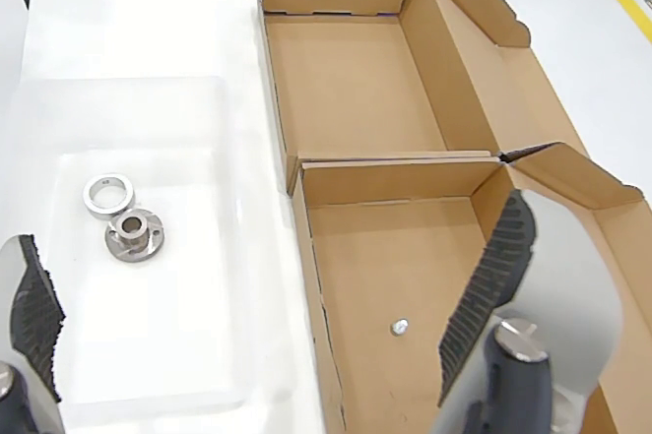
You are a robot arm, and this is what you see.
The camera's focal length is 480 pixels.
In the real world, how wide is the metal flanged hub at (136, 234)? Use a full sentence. Side to side, the width of the metal flanged hub at (136, 234) is about 5.3 cm.
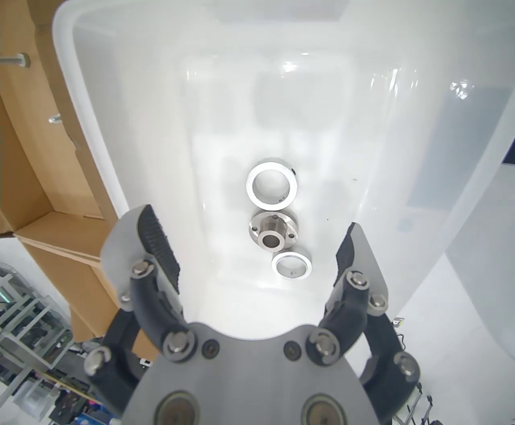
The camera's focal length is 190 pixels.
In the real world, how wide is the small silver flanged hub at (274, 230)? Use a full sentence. Side to side, the width of the small silver flanged hub at (274, 230) is about 5.5 cm.
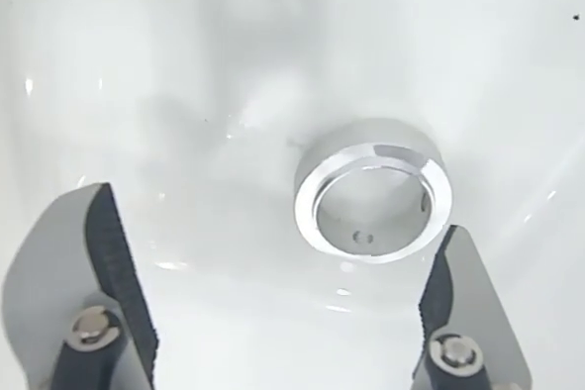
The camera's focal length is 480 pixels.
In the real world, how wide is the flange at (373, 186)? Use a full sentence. Side to side, the width of the flange at (373, 186) is about 4.7 cm.
